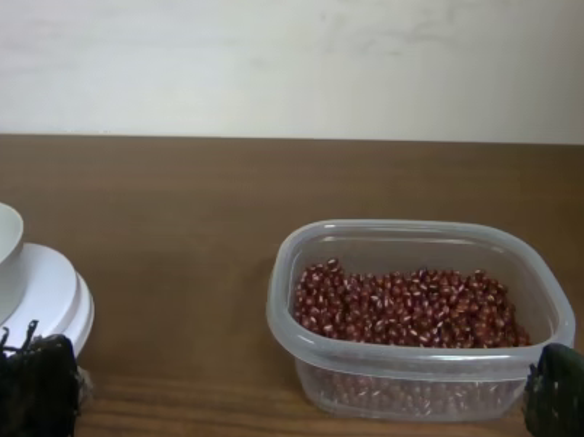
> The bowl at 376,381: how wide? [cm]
15.5 centimeters.
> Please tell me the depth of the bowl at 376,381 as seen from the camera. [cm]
23.6 centimeters.
